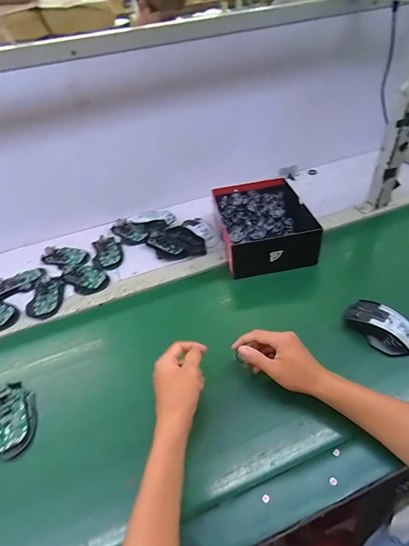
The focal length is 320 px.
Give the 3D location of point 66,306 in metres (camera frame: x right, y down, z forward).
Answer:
(-0.282, 0.070, 0.658)

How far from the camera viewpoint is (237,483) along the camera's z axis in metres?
0.401

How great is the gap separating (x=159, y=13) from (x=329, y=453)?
1590 mm

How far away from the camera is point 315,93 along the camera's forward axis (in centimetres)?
99.8

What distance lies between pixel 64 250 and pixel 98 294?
200 mm

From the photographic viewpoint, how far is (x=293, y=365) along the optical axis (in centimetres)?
44.0

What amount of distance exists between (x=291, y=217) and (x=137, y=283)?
400 millimetres

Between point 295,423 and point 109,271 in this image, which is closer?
point 295,423

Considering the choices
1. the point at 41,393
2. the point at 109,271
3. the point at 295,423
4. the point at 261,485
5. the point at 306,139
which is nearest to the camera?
the point at 261,485

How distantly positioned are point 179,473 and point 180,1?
61.85 inches

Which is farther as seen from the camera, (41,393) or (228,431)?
(41,393)

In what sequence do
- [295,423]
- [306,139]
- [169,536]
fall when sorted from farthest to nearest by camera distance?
1. [306,139]
2. [295,423]
3. [169,536]

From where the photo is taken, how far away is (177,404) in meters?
0.395

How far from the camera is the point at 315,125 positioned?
1113 mm

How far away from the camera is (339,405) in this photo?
0.422 metres

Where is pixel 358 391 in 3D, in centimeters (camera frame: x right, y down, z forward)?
(20.2, 15.5, 41.4)

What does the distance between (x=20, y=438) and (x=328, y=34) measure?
1033 millimetres

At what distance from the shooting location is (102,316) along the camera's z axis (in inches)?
24.39

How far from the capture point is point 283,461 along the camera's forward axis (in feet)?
1.361

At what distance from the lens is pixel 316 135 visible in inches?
45.17

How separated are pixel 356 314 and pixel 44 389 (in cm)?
53.4

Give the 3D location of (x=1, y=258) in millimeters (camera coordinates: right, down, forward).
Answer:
(-504, -36, 803)

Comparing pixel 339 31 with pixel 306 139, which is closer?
pixel 339 31
